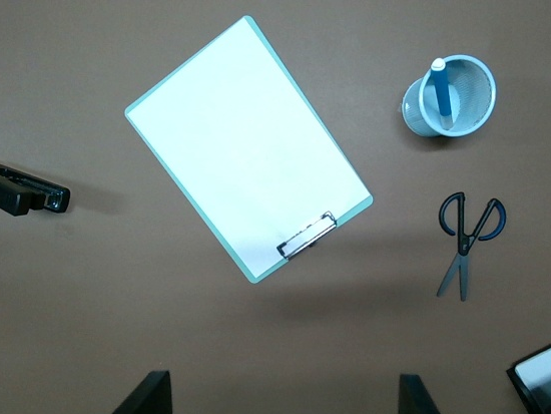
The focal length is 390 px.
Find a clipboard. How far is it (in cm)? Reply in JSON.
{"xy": [227, 122], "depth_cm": 54.5}
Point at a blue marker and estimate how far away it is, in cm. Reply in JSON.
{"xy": [439, 72], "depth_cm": 42.8}
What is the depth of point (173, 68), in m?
0.533
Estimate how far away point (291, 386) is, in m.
0.622
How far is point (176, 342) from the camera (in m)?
0.609
